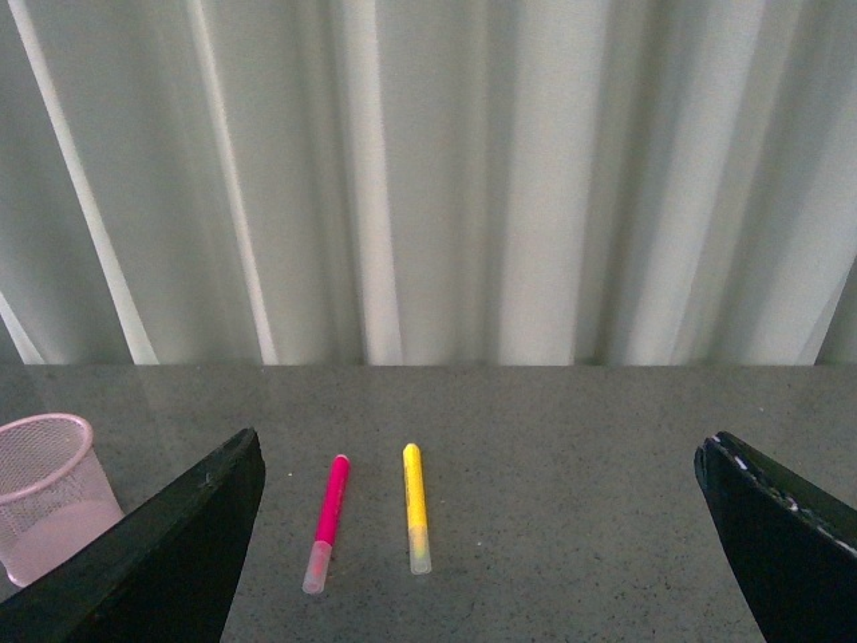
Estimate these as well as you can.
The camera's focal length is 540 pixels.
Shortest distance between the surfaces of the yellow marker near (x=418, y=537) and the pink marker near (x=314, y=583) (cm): 4.9 centimeters
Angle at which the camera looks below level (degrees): 28°
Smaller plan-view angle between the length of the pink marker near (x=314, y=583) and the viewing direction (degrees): 2°
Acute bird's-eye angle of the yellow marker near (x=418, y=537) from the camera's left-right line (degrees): 85°
